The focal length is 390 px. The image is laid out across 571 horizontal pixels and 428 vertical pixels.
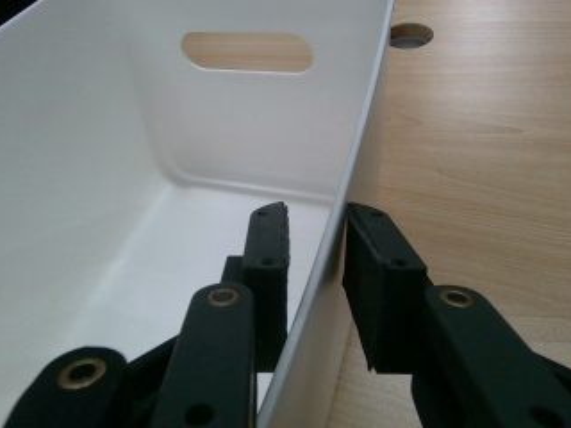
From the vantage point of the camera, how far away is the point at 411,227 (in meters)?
0.254

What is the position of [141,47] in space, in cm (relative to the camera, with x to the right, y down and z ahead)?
(-9.2, -10.6, 24.5)

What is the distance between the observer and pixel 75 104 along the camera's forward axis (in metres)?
0.224

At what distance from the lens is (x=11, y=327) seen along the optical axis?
20.3 cm

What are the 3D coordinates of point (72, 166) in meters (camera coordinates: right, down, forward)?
(-0.127, -0.028, 0.229)

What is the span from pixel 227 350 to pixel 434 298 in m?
0.038

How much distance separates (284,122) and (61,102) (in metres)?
0.130

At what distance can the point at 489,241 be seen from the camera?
23.9cm

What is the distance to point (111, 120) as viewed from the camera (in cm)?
24.9

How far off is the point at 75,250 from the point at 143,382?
205 millimetres

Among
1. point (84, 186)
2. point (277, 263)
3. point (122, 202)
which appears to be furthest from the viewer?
point (122, 202)

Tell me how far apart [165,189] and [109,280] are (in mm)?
81

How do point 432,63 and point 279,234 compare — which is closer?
point 279,234

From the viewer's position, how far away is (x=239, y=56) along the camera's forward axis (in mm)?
420

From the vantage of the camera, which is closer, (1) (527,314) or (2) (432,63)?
(1) (527,314)

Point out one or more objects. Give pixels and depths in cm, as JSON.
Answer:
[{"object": "bin", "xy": [66, 179], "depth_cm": 22.7}]

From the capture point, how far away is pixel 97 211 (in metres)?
0.249

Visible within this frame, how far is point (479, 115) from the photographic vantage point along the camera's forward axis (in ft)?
1.006
